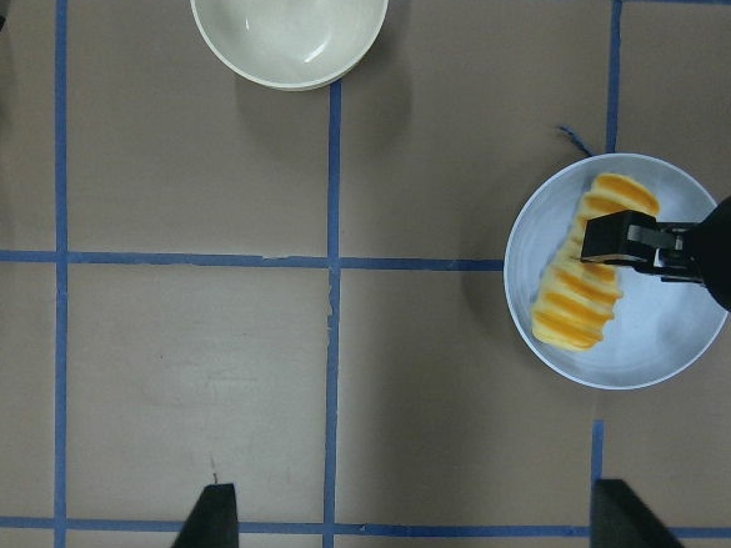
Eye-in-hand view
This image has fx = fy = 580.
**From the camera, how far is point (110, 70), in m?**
Roughly 0.509 metres

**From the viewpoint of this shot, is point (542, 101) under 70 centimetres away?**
Yes

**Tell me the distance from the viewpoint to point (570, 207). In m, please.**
Roughly 0.513 metres

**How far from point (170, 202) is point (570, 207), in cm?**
Roughly 35.2 centimetres

